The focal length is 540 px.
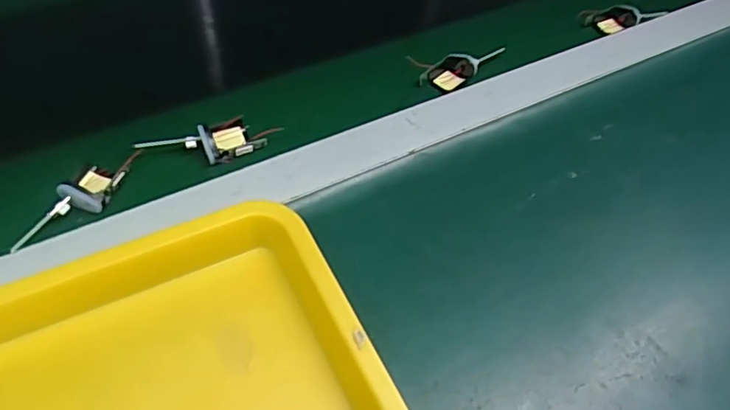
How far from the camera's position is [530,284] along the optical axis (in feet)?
1.346

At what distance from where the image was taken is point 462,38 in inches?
22.53

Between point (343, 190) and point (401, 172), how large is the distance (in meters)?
0.055

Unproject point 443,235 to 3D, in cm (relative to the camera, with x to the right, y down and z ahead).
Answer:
(6.3, 2.5, 43.5)

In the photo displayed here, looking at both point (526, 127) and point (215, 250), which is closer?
point (215, 250)

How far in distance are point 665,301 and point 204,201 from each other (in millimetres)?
360

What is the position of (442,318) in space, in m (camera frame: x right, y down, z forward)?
(0.055, 0.081, 0.390)

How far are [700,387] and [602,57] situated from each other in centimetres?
34.3

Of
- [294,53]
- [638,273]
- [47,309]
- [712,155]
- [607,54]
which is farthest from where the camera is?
[294,53]

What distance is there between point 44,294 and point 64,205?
0.289 ft

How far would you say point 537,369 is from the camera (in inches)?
14.60

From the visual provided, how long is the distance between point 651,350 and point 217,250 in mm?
315

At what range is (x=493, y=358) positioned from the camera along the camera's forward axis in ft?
1.231

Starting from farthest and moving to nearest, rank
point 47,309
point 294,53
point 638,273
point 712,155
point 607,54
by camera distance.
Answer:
point 294,53 > point 607,54 > point 712,155 > point 638,273 > point 47,309

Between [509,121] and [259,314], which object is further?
[509,121]

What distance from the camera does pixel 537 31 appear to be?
1.976 ft

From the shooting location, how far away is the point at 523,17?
623 millimetres

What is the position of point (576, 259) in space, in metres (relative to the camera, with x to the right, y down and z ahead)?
(0.166, 0.043, 0.425)

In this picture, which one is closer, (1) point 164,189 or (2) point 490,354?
(2) point 490,354

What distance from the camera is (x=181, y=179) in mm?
455

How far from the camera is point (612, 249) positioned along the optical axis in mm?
429

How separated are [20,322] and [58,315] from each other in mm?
21

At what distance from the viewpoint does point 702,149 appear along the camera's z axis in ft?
1.569
